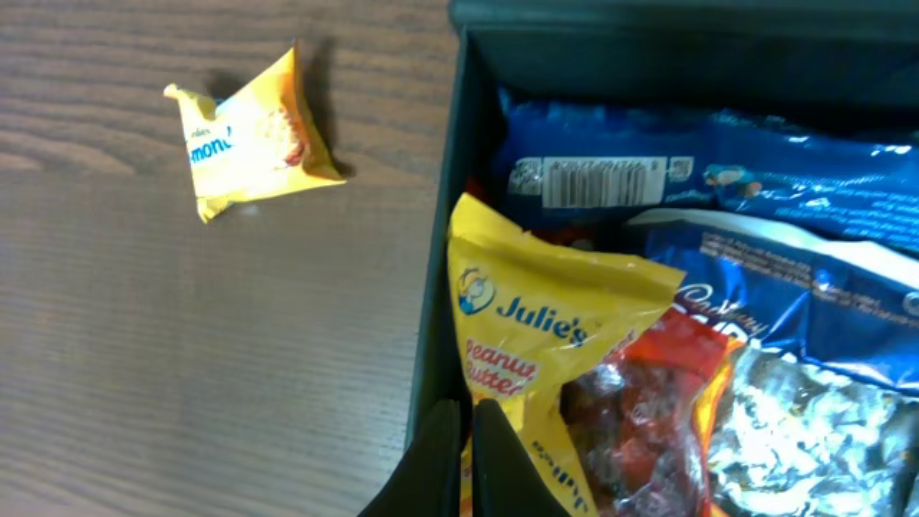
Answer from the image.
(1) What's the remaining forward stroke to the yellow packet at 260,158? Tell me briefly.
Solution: Approx. 0.128 metres.
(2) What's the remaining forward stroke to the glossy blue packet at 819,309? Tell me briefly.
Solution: Approx. 0.047 metres.
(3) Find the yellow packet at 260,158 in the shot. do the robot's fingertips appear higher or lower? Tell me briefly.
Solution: The robot's fingertips are lower in the shot.
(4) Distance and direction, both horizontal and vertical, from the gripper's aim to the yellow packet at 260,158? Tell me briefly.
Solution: About 0.087 metres left and 0.023 metres up.
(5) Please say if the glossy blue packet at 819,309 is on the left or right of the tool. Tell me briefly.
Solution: Confirmed: right.
